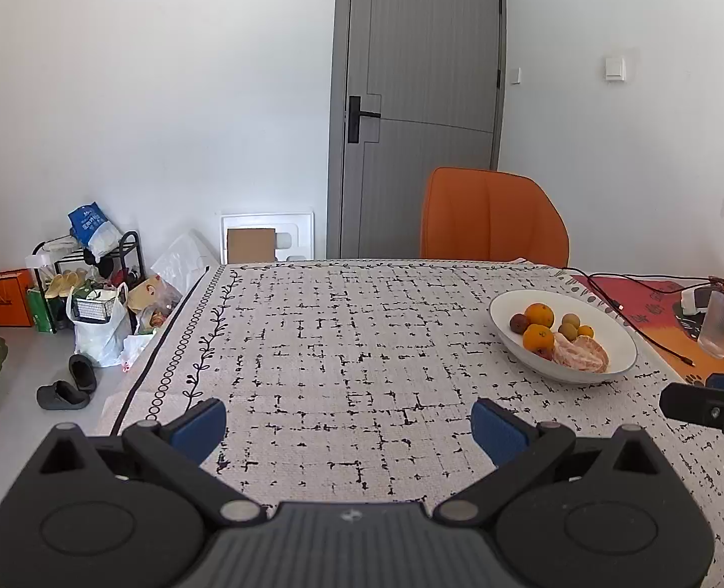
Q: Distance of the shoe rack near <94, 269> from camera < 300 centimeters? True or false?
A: true
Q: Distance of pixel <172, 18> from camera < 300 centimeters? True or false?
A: true
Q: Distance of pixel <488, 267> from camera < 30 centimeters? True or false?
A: false
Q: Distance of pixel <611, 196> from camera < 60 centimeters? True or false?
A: false
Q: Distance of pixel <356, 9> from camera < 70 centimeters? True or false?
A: false
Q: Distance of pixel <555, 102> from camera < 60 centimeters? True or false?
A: false
